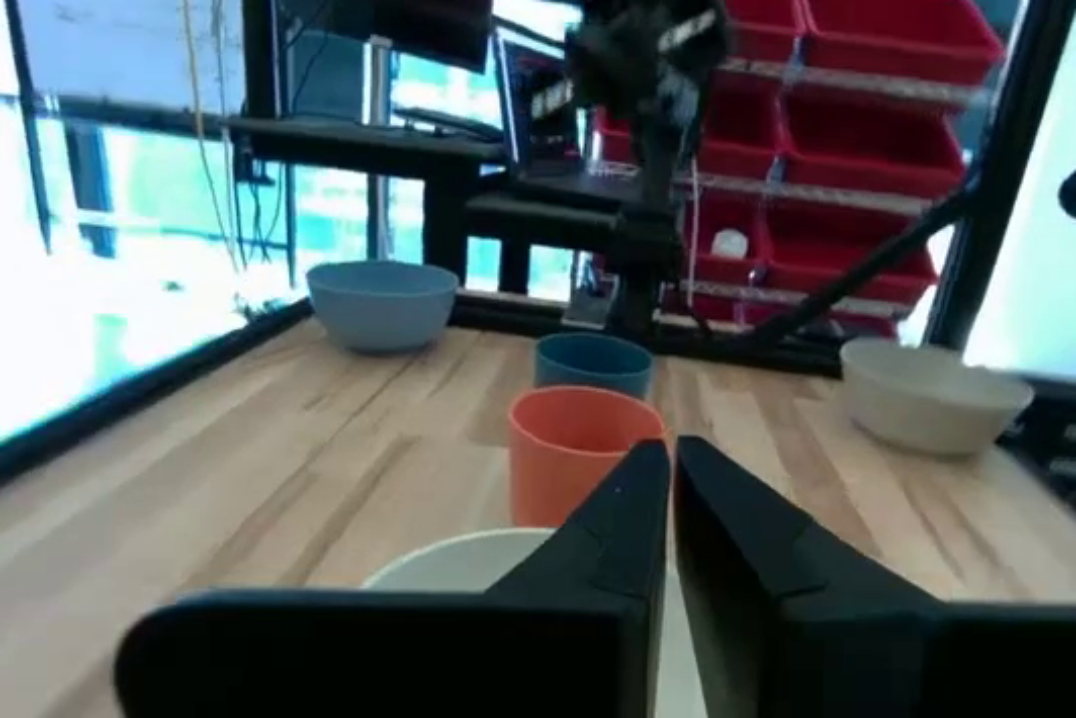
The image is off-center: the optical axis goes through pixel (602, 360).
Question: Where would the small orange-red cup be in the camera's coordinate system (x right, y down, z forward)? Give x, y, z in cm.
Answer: -1.4, 4.3, 43.6

